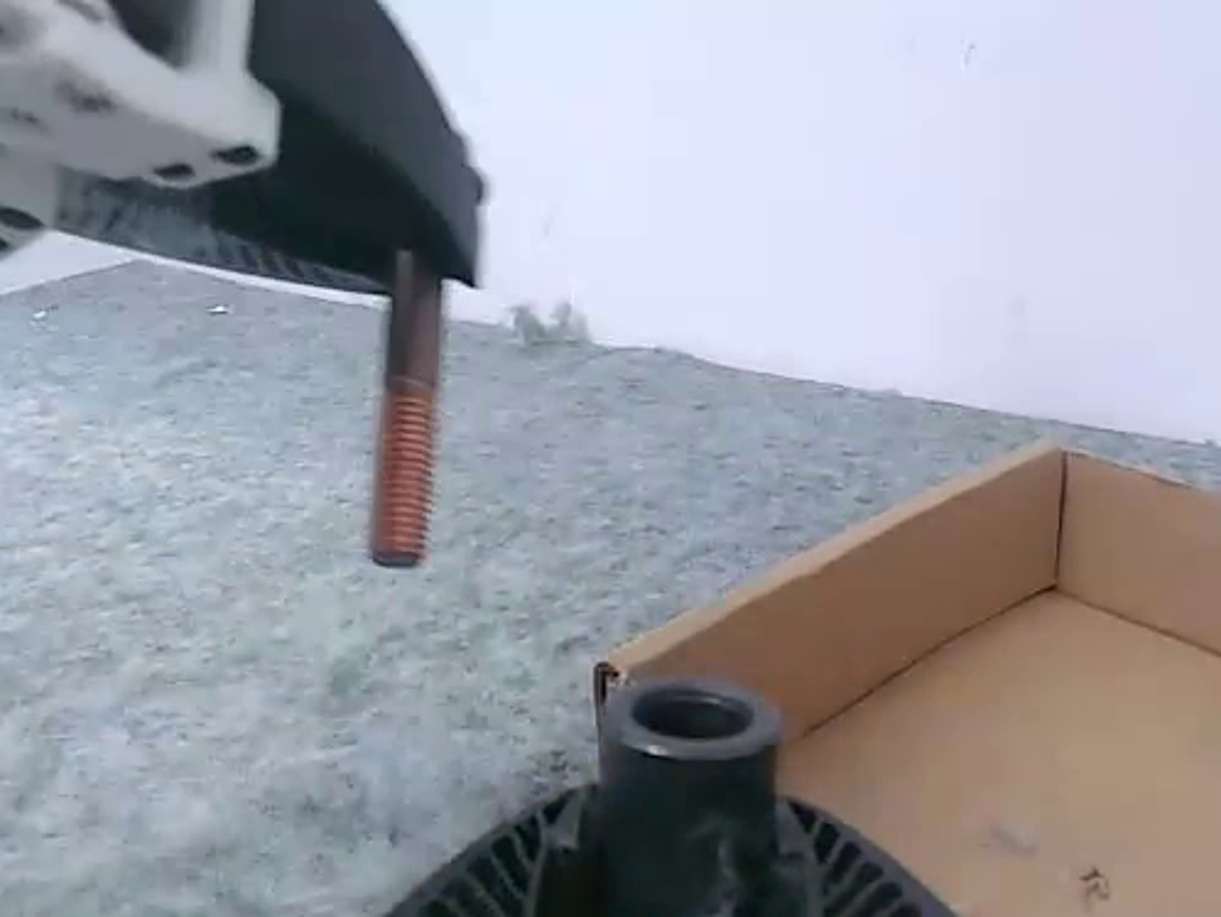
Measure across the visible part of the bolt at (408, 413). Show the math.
Real size ≈ 4.7 cm
Endpoints: (395, 566), (422, 263)
Size in pixels = √((422 − 395)² + (566 − 263)²) = 304 px
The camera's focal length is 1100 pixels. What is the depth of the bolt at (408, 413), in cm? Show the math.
Depth = focal length × real size ÷ size in pixels = 1100 × 4.7 ÷ 304 = 17.0 cm
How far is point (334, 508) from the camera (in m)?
0.348
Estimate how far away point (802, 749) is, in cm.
22.9
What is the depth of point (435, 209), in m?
0.159
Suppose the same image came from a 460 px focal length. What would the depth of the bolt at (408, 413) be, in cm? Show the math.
Depth = focal length × real size ÷ size in pixels = 460 × 4.7 ÷ 304 = 7.1 cm
